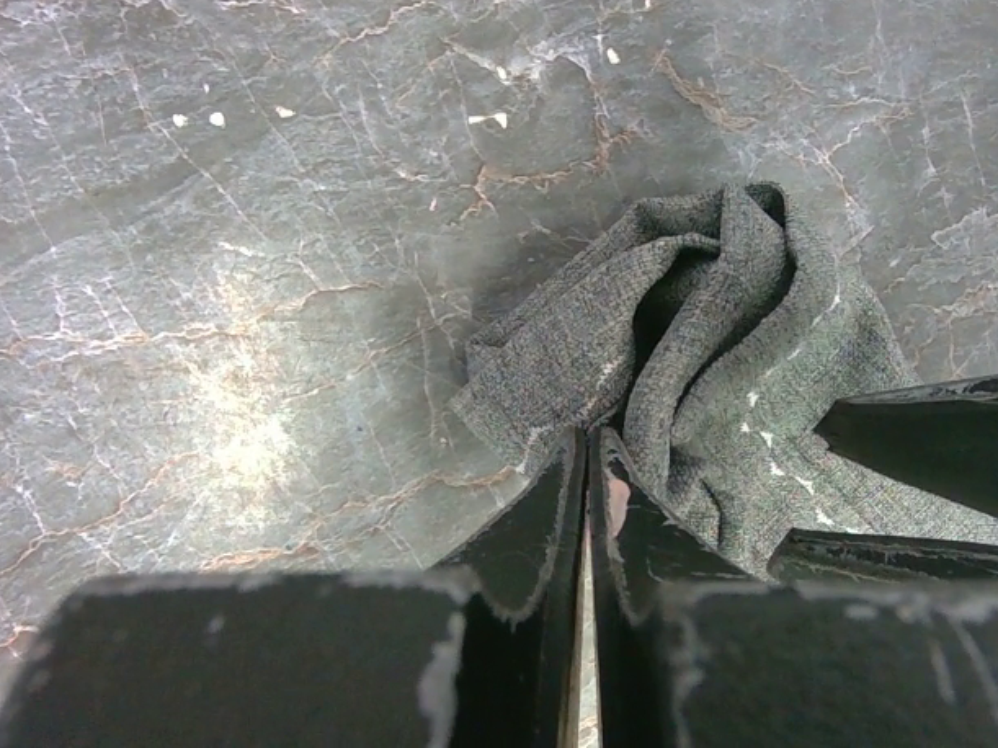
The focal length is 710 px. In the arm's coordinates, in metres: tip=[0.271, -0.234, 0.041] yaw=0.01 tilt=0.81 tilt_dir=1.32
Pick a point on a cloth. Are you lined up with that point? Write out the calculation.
Cloth: at (703, 330)
Going straight down, the gripper lands at: (554, 418)
Gap right in the picture ≈ 0.024 m
Gap up in the picture ≈ 0.025 m
Picture right, in the arm's axes = (cos(yaw), sin(yaw)) = (cos(0.01), sin(0.01)) = (1.000, 0.010)
Picture up, in the arm's axes = (-sin(yaw), cos(yaw)) = (-0.010, 1.000)
Move = gap right * picture right + gap up * picture up = 0.024 * (1.000, 0.010) + 0.025 * (-0.010, 1.000) = (0.024, 0.025) m
Goal = tip + move = (0.271, -0.234) + (0.024, 0.025) = (0.295, -0.209) m
Length of the move = sqrt(0.024^2 + 0.025^2) = 0.035 m
Lined up (within 0.02 m)? 0.035 >= 0.02, so no
